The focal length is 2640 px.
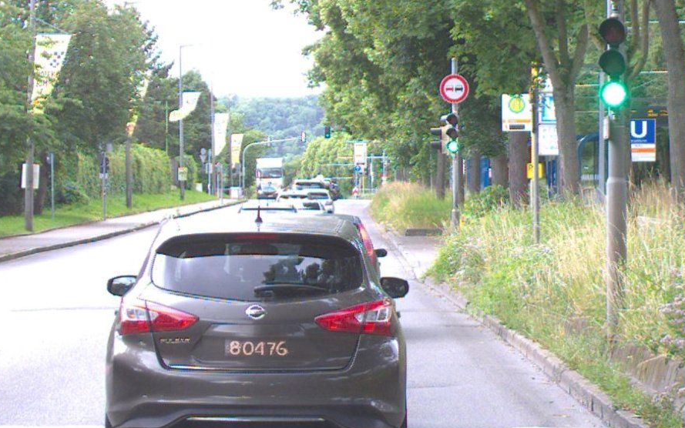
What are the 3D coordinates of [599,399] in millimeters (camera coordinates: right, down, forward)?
(2087, 1502, 21438)

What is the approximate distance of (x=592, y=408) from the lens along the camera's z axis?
20732 mm

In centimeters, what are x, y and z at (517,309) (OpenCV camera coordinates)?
(229, 124, 3457)

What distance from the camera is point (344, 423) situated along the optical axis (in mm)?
14405

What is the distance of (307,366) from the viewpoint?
14564 millimetres

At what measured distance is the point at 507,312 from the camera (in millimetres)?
35067

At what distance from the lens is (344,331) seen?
48.0 feet

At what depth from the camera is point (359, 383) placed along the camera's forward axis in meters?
14.6

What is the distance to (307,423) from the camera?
14.4 meters

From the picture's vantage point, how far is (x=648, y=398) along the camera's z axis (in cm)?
1901

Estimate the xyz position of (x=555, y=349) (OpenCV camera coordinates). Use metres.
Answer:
(2.17, 1.37, 26.87)

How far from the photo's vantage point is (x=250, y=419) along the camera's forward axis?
14.4 metres
